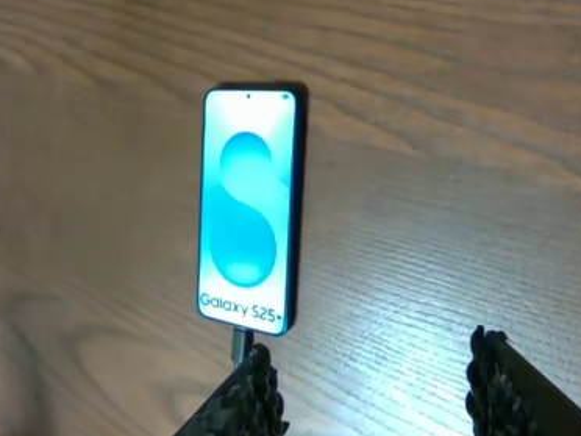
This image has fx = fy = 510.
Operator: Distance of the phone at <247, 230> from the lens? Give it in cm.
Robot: 33.7 centimetres
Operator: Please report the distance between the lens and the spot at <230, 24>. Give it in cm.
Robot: 34.1 centimetres
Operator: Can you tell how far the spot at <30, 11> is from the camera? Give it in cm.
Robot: 44.6 centimetres
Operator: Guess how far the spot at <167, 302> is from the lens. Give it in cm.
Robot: 39.3 centimetres
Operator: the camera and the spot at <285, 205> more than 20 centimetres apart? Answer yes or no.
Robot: yes
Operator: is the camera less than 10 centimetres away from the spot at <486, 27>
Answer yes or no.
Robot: no
